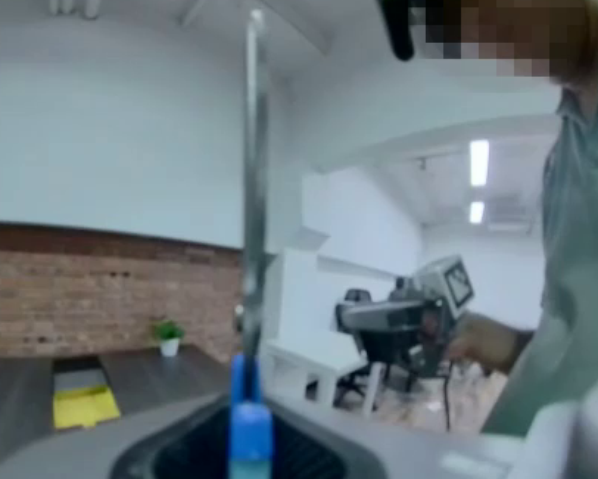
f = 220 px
How far is it from the yellow tray near (86, 407) over to pixel (75, 420)?
A) 0.036 m
B) 0.017 m
C) 0.077 m
D) 0.166 m
C
Find the distance between the yellow tray near (86, 407) and the camera.
A) 0.884 m
B) 1.406 m
C) 0.556 m
D) 0.350 m
D
Pixel (75, 420) further away than pixel (383, 249)?
A) Yes
B) No
B
distance camera pixel (358, 114)
A) 0.834 m
B) 1.524 m
C) 5.092 m
D) 2.786 m
B
how far between pixel (358, 114) and pixel (178, 205)
A) 1.323 m
B) 2.484 m
C) 4.664 m
A
Let me know the depth of pixel (112, 336).
A) 0.321 m
B) 0.510 m
C) 1.291 m
D) 0.811 m
D
